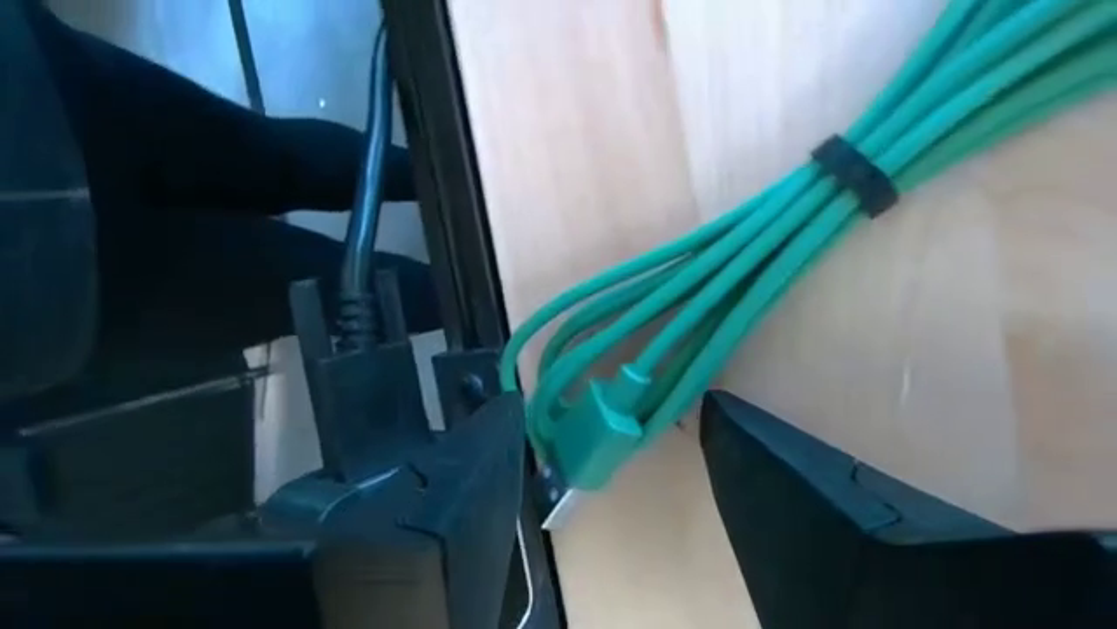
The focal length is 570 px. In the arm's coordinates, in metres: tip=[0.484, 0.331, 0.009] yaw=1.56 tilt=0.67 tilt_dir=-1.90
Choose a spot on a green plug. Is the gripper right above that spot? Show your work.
Green plug: at (576, 458)
Spot straight below the gripper: (624, 410)
Error right in the image ≈ -0.003 m
Error up in the image ≈ -0.007 m
Image right, in the arm's axes = (cos(yaw), sin(yaw)) = (cos(1.56), sin(1.56)) = (0.011, 1.000)
Image up, in the arm's axes = (-sin(yaw), cos(yaw)) = (-1.000, 0.011)
Move = error right · image right + error up · image up = -0.003 · (0.011, 1.000) + (-0.007) · (-1.000, 0.011) = (0.007, -0.003) m
New position = tip + move = (0.484, 0.331) + (0.007, -0.003) = (0.491, 0.328) m
Distance to move = √(0.007² + (-0.003)²) = 0.008 m
Lined up (within 0.02 m)? 0.008 < 0.02, so yes
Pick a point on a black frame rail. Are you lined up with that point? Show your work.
Black frame rail: at (437, 208)
Spot straight below the gripper: (624, 410)
Error right in the image ≈ -0.045 m
Error up in the image ≈ 0.039 m
Image right, in the arm's axes = (cos(yaw), sin(yaw)) = (cos(1.56), sin(1.56)) = (0.011, 1.000)
Image up, in the arm's axes = (-sin(yaw), cos(yaw)) = (-1.000, 0.011)
Move = error right · image right + error up · image up = -0.045 · (0.011, 1.000) + 0.039 · (-1.000, 0.011) = (-0.039, -0.045) m
New position = tip + move = (0.484, 0.331) + (-0.039, -0.045) = (0.445, 0.286) m
Distance to move = √((-0.039)² + (-0.045)²) = 0.060 m
Lined up (within 0.02 m)? 0.060 ≥ 0.02, so no
